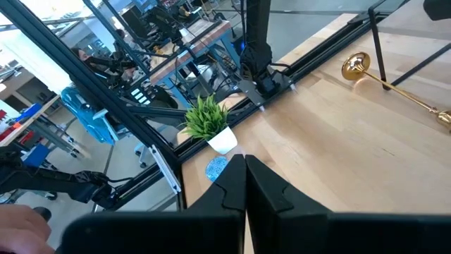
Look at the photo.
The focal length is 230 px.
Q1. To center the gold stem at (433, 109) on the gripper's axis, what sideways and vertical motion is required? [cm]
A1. 34.1 cm to the right, then 5.5 cm down

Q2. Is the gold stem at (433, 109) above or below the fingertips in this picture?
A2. above

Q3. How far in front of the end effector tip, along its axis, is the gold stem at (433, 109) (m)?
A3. 0.273 m

